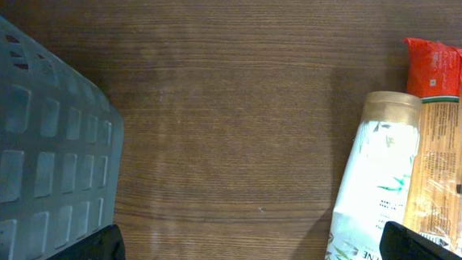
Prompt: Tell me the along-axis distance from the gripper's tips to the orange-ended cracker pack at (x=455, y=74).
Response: Around 16.5 cm.

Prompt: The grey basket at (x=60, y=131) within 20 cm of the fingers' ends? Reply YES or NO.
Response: YES.

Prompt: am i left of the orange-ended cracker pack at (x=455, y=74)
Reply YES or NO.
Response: YES.

